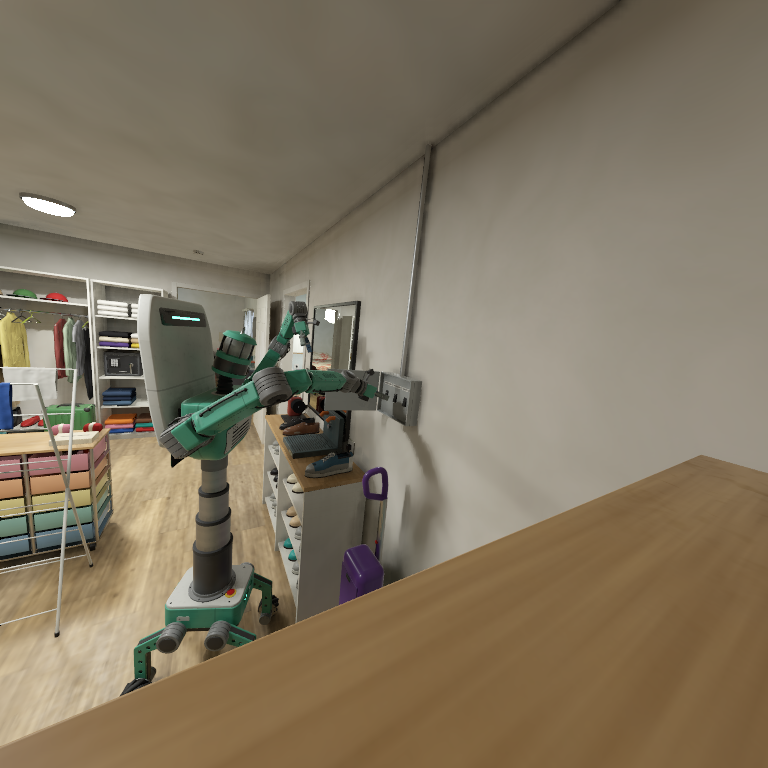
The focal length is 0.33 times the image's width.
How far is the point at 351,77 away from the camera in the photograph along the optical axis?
2.949 feet

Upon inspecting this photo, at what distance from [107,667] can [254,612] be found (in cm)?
63.0

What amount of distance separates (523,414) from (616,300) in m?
0.354

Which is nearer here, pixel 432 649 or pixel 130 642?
pixel 432 649

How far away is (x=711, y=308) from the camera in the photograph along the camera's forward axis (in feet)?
1.699

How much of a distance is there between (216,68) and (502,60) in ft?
2.898

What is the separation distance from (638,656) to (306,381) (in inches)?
36.18

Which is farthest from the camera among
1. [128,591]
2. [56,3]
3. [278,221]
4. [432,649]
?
[278,221]

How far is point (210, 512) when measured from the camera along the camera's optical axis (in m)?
1.255

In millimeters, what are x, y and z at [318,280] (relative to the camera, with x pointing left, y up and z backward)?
(564, 892, -2464)

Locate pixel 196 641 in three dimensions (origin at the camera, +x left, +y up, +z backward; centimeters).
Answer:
(97.2, -133.5, -148.2)

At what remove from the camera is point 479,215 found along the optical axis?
972mm

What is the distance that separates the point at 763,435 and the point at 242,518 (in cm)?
289.9

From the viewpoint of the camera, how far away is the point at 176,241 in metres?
3.134

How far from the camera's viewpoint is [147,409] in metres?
4.098

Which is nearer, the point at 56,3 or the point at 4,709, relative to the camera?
the point at 56,3

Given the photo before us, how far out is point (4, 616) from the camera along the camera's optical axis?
4.933 ft

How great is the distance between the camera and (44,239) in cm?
332.3

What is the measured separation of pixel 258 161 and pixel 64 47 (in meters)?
0.647

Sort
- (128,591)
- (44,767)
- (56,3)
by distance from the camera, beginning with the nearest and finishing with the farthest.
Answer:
1. (44,767)
2. (56,3)
3. (128,591)

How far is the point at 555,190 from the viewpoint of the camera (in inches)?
29.77

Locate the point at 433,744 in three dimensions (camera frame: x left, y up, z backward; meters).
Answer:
(-0.016, -0.117, -0.093)

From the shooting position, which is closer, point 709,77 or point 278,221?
point 709,77
